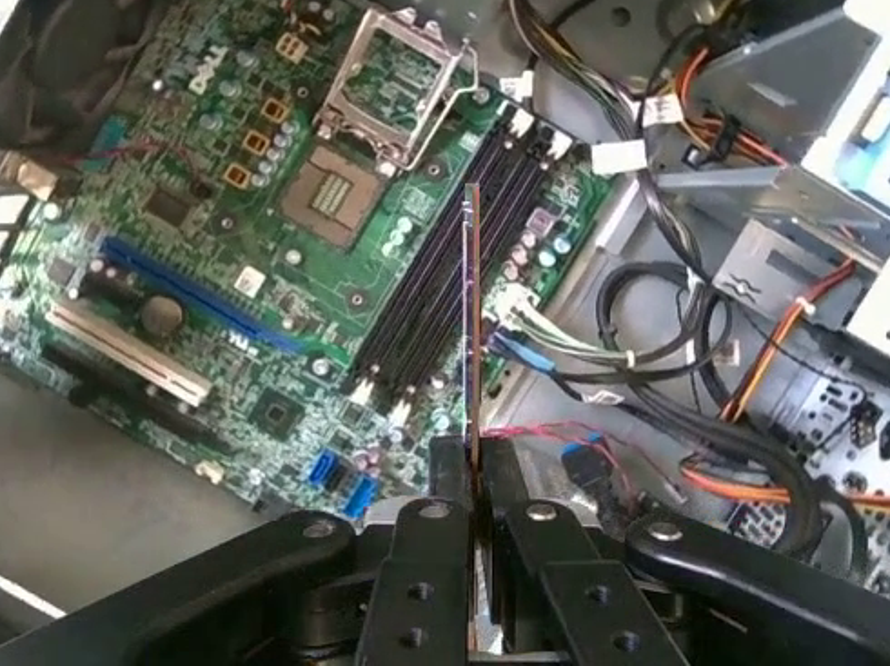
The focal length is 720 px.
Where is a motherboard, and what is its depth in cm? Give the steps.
Position in the image: (237, 289)
Edges: (174, 458), (420, 28)
Size in the image = sqrt((420 - 174)**2 + (458 - 28)**2) = 495 px
Actual size ~ 24.7 cm
Depth = focal length * actual size / size in the image = 720 * 24.7 / 495 = 35.9 cm
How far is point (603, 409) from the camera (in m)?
0.377
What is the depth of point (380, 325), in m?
0.355
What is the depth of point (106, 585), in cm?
26.8
